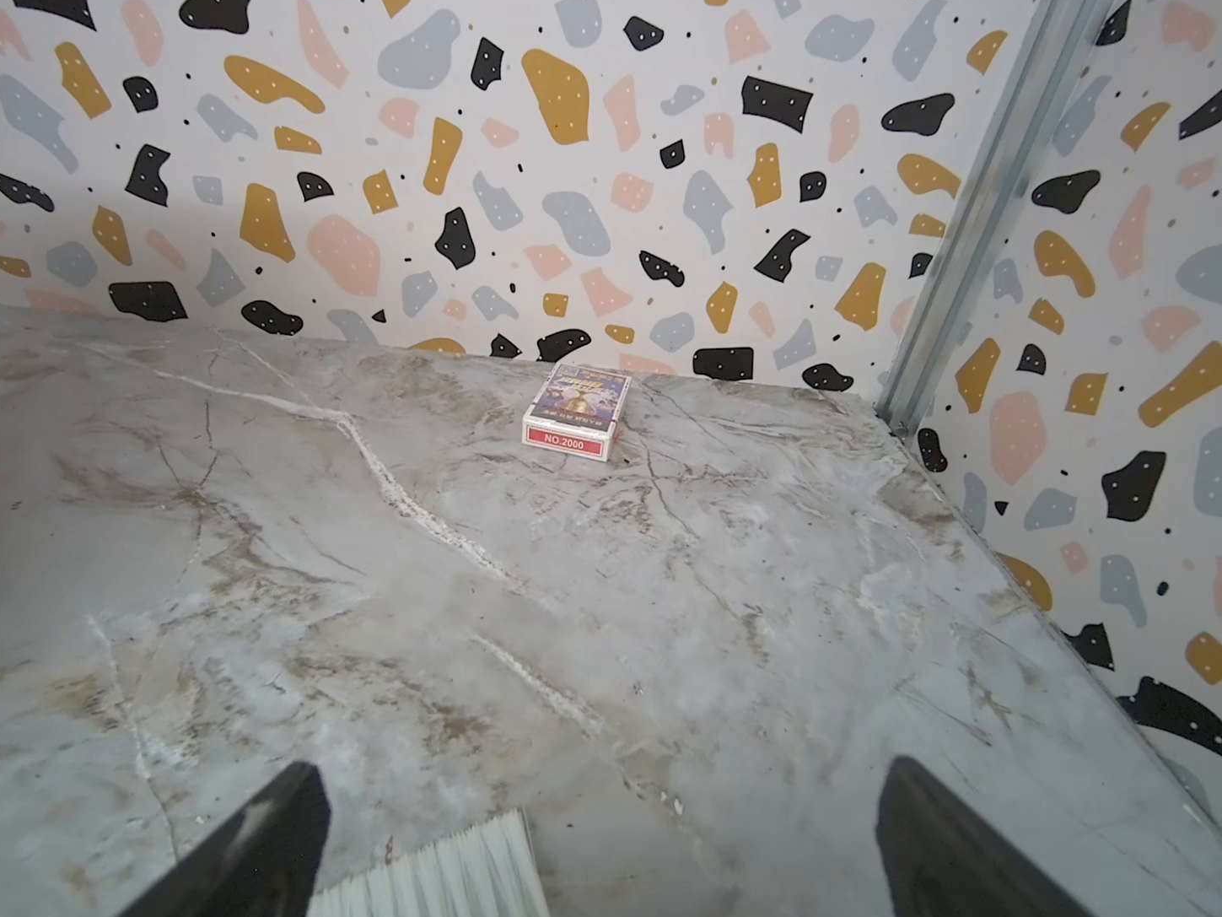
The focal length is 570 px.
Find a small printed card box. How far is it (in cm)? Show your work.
Pixel: (577, 412)
Edges: (533, 400), (619, 420)
Size in pixels = √((619 - 533)² + (420 - 400)²) = 88 px
Physical size ≈ 6.1 cm
Depth = focal length × physical size / size in pixels = 570 × 6.1 / 88 = 39.5 cm
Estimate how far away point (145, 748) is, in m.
0.198
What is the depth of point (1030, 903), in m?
0.066
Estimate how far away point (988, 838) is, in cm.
7.5
